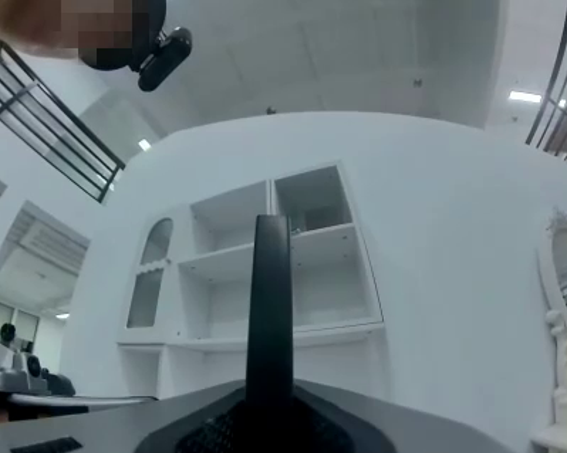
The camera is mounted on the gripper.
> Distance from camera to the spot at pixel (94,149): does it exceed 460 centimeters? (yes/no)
No
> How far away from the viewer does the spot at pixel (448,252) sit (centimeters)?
79.3 centimeters
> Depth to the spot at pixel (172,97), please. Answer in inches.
130.3 inches
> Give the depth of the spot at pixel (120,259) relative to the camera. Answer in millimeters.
1371 millimeters
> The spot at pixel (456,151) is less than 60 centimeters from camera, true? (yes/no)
No
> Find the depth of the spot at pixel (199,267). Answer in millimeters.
843 millimeters
